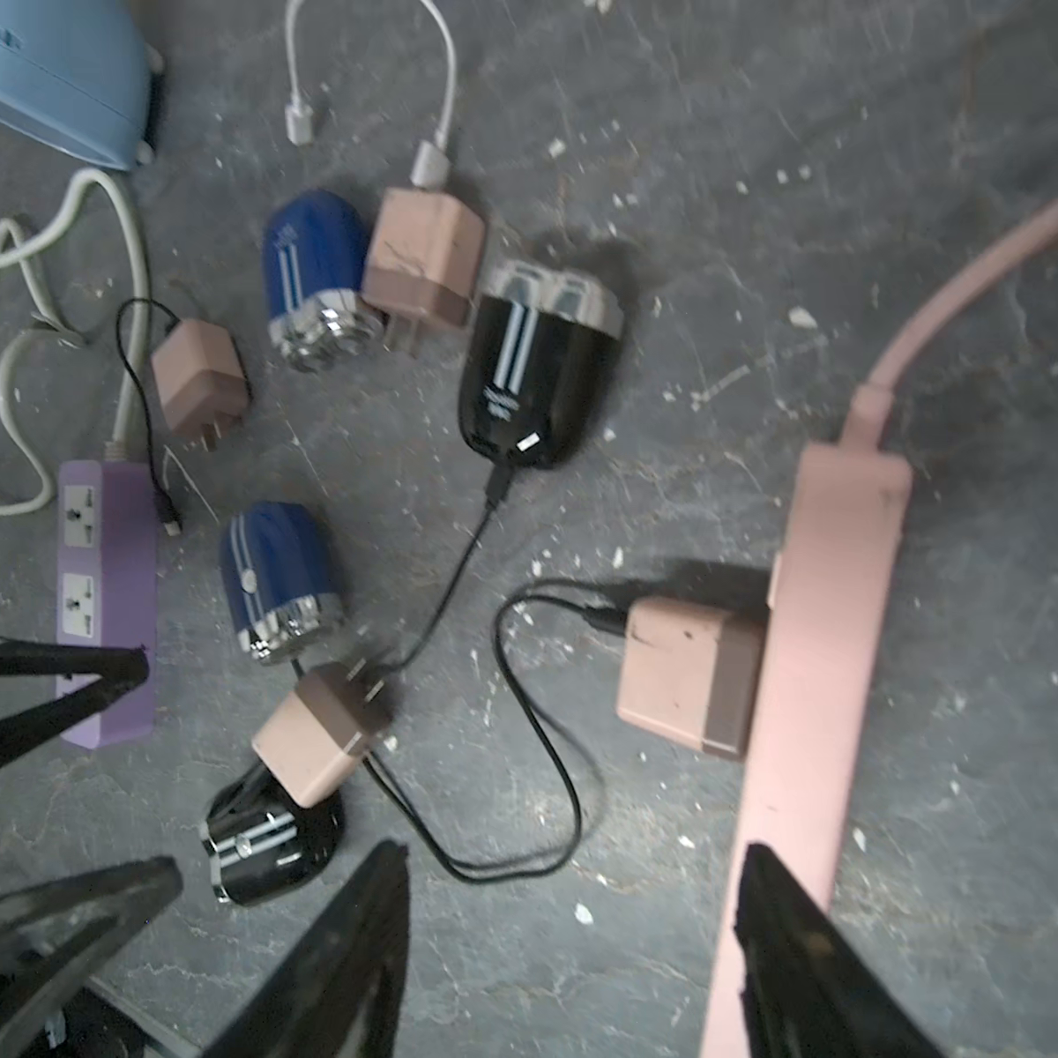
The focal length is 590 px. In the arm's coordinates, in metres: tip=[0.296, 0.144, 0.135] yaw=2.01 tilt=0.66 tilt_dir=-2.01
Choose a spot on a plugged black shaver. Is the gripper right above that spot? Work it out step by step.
Plugged black shaver: pixel (547, 321)
Going straight down, the gripper lands at: (726, 711)
Error right in the image ≈ -0.061 m
Error up in the image ≈ 0.122 m
Image right, in the arm's axes = (cos(yaw), sin(yaw)) = (cos(2.01), sin(2.01)) = (-0.425, 0.905)
Image up, in the arm's axes = (-sin(yaw), cos(yaw)) = (-0.905, -0.425)
Move = error right × image right + error up × image up = -0.061 × (-0.425, 0.905) + 0.122 × (-0.905, -0.425) = (-0.084, -0.107) m
New position = tip + move = (0.296, 0.144) + (-0.084, -0.107) = (0.212, 0.037) m
Distance to move = √((-0.084)² + (-0.107)²) = 0.136 m
Lined up (within 0.02 m)? 0.136 ≥ 0.02, so no
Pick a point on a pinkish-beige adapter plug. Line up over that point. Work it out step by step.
Pinkish-beige adapter plug: pixel (194, 361)
Going straight down, the gripper lands at: (726, 711)
Error right in the image ≈ -0.274 m
Error up in the image ≈ 0.135 m
Image right, in the arm's axes = (cos(yaw), sin(yaw)) = (cos(2.01), sin(2.01)) = (-0.425, 0.905)
Image up, in the arm's axes = (-sin(yaw), cos(yaw)) = (-0.905, -0.425)
Move = error right × image right + error up × image up = -0.274 × (-0.425, 0.905) + 0.135 × (-0.905, -0.425) = (-0.006, -0.305) m
New position = tip + move = (0.296, 0.144) + (-0.006, -0.305) = (0.290, -0.161) m
Distance to move = √((-0.006)² + (-0.305)²) = 0.305 m
Lined up to begin with (within 0.02 m)? 0.305 ≥ 0.02, so no
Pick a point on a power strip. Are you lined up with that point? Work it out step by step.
Power strip: pixel (107, 512)
Going straight down, the gripper lands at: (726, 711)
Error right in the image ≈ -0.354 m
Error up in the image ≈ 0.063 m
Image right, in the arm's axes = (cos(yaw), sin(yaw)) = (cos(2.01), sin(2.01)) = (-0.425, 0.905)
Image up, in the arm's axes = (-sin(yaw), cos(yaw)) = (-0.905, -0.425)
Move = error right × image right + error up × image up = -0.354 × (-0.425, 0.905) + 0.063 × (-0.905, -0.425) = (0.093, -0.347) m
New position = tip + move = (0.296, 0.144) + (0.093, -0.347) = (0.389, -0.203) m
Distance to move = √(0.093² + (-0.347)²) = 0.359 m
Lined up (within 0.02 m)? 0.359 ≥ 0.02, so no
